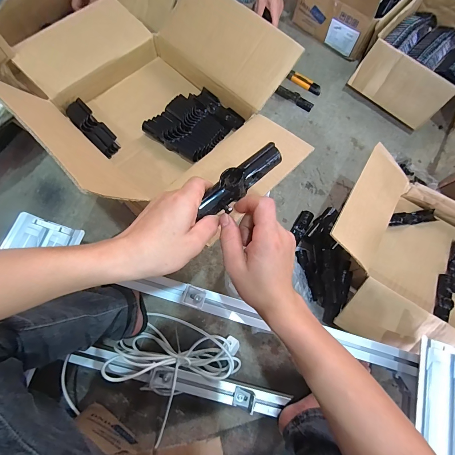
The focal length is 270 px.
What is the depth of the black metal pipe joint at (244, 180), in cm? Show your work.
Edges: (196, 221), (274, 143)
True size ~ 12.8 cm
Apparent size = sqrt((274 - 196)**2 + (221 - 143)**2) = 110 px
Depth = focal length * true size / apparent size = 270 * 12.8 / 110 = 31.4 cm
